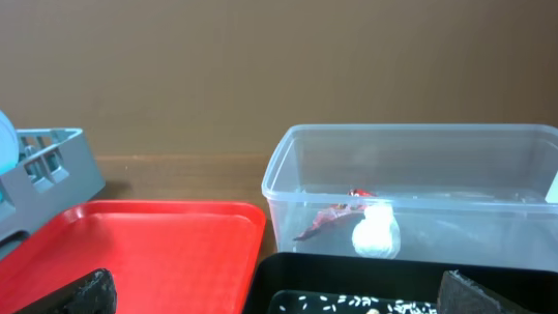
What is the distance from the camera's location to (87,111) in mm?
667

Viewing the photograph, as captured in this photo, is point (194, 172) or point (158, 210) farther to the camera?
point (194, 172)

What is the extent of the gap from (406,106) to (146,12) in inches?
18.68

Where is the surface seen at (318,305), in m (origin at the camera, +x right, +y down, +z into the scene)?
(0.037, 0.139, 0.312)

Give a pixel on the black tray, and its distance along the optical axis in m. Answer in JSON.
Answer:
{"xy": [290, 278], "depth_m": 0.327}

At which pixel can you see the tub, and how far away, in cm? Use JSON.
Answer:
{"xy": [424, 184], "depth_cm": 45.6}

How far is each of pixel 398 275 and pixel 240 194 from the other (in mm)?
275

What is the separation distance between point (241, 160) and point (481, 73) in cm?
43.0

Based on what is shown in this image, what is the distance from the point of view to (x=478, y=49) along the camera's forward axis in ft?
1.743

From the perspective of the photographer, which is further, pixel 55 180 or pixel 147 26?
pixel 147 26

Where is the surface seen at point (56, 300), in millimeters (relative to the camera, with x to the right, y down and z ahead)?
(-48, 31, 71)

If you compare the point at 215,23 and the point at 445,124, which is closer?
the point at 445,124

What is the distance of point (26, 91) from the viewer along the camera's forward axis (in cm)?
66.6

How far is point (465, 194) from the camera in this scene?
1.460 feet

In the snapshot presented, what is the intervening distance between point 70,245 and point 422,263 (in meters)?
0.415

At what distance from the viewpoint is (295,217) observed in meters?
0.311

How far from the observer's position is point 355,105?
0.595 metres

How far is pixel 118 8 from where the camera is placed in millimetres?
576

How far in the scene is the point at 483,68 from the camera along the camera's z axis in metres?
0.542
